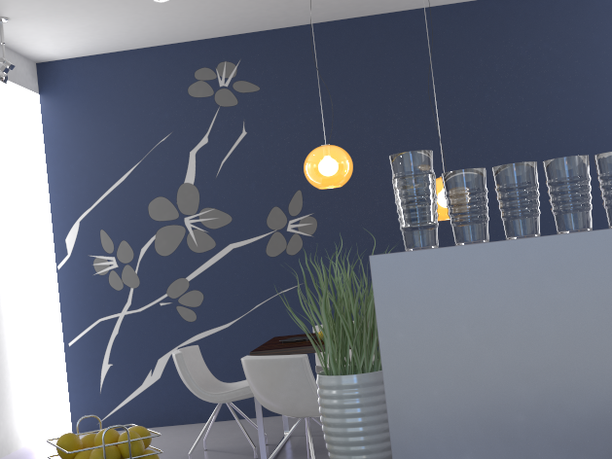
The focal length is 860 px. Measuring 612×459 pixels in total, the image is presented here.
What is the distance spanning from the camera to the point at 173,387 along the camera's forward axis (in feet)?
25.9

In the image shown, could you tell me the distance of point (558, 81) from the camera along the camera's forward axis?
299 inches

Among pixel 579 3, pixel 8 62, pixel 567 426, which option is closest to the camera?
pixel 567 426

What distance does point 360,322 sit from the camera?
1562mm

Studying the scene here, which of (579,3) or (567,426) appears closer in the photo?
(567,426)

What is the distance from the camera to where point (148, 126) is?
26.2 feet

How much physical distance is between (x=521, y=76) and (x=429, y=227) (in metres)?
6.62

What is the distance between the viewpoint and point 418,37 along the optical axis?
25.4ft

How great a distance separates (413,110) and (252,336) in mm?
2500

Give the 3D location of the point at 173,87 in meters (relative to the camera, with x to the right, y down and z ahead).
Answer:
(-1.22, -1.32, 7.97)

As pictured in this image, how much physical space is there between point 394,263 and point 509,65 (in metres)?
6.68

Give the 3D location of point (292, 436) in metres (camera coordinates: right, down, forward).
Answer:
(-0.11, 1.62, 6.76)

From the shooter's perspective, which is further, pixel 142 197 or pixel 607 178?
pixel 142 197

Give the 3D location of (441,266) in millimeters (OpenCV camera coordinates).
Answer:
(211, 59, 1349)

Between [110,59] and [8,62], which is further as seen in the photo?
[110,59]

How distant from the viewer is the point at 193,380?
6.11m

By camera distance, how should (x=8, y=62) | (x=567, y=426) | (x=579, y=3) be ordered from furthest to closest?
(x=579, y=3)
(x=8, y=62)
(x=567, y=426)

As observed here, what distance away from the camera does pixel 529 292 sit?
1334mm

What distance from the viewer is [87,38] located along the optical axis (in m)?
7.52

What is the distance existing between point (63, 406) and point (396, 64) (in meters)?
4.51

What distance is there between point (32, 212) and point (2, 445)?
2.30 meters

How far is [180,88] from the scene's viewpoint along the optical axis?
26.1ft

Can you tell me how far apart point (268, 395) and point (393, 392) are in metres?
3.85
